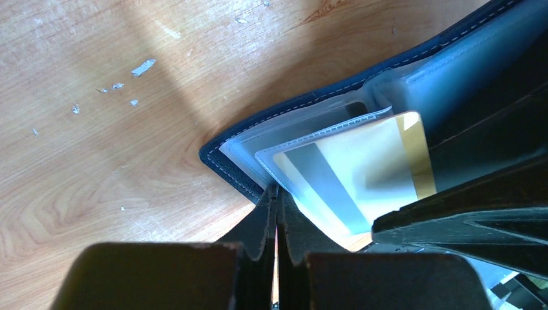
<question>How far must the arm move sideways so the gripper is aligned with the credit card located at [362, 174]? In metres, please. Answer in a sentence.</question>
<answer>It comes to 0.035 meters right.</answer>
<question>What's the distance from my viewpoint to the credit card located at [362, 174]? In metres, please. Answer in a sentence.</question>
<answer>I'd say 0.114 meters.</answer>
